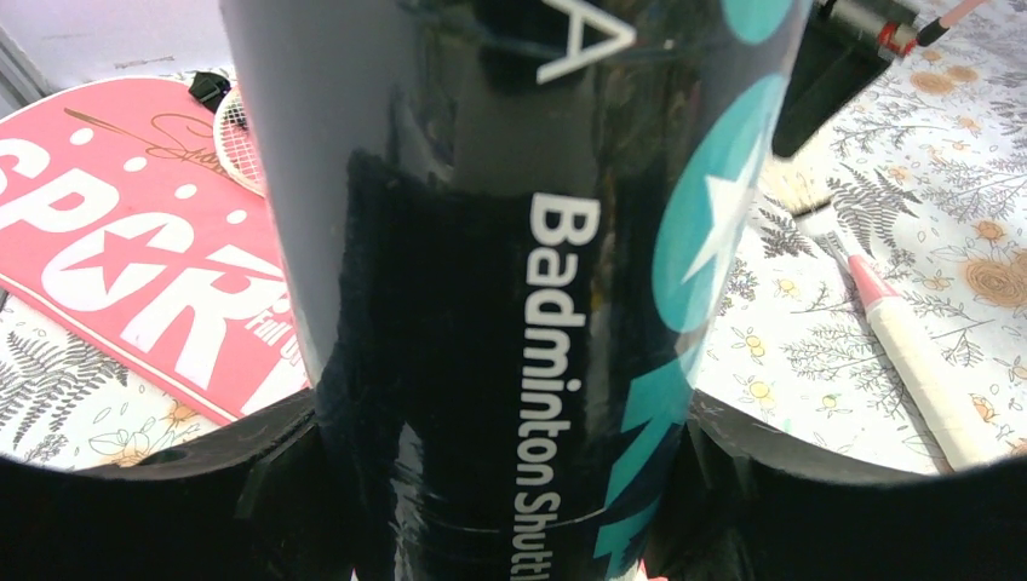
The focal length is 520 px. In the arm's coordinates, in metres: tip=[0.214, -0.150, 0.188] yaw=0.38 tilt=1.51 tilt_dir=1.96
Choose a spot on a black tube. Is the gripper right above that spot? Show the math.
Black tube: at (511, 178)
Spot straight below the gripper: (519, 518)
Error right in the picture: about 0.004 m
Error up in the picture: about -0.035 m (measured parallel to the ground, though from here the point appears above the landing spot)
Picture right, in the arm's axes = (cos(yaw), sin(yaw)) = (cos(0.38), sin(0.38)) = (0.929, 0.371)
Picture up, in the arm's axes = (-sin(yaw), cos(yaw)) = (-0.371, 0.929)
Move = error right * picture right + error up * picture up = 0.004 * (0.929, 0.371) + (-0.035) * (-0.371, 0.929) = (0.017, -0.031) m
New position = tip + move = (0.214, -0.150) + (0.017, -0.031) = (0.231, -0.181) m
Distance to move = sqrt(0.017^2 + (-0.031)^2) = 0.035 m
Lined up (within 0.02 m)? 0.035 >= 0.02, so no
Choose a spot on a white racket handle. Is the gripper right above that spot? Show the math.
White racket handle: at (971, 448)
Spot straight below the gripper: (519, 518)
Error right in the picture: about 0.254 m
Error up in the picture: about 0.032 m
Picture right, in the arm's axes = (cos(yaw), sin(yaw)) = (cos(0.38), sin(0.38)) = (0.929, 0.371)
Picture up, in the arm's axes = (-sin(yaw), cos(yaw)) = (-0.371, 0.929)
Move = error right * picture right + error up * picture up = 0.254 * (0.929, 0.371) + 0.032 * (-0.371, 0.929) = (0.224, 0.124) m
New position = tip + move = (0.214, -0.150) + (0.224, 0.124) = (0.438, -0.026) m
Distance to move = sqrt(0.224^2 + 0.124^2) = 0.256 m
Lined up (within 0.02 m)? 0.256 >= 0.02, so no
